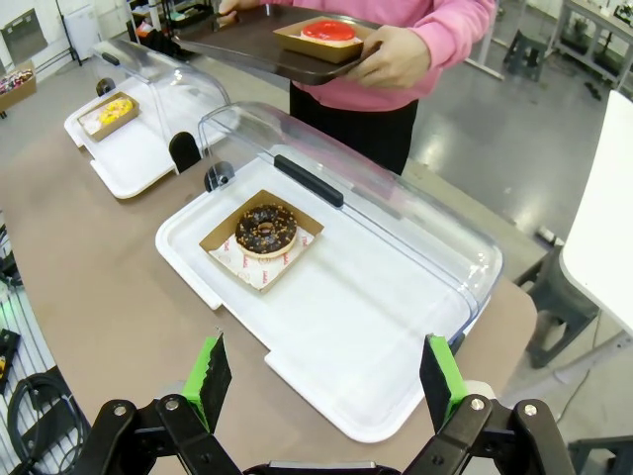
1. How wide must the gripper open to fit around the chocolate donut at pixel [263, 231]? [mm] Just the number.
92
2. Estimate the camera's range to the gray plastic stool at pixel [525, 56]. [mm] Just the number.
2661
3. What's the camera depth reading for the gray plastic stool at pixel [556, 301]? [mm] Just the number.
1038
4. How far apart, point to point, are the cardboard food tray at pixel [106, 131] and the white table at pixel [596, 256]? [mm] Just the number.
1096
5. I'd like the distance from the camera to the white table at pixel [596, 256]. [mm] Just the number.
553
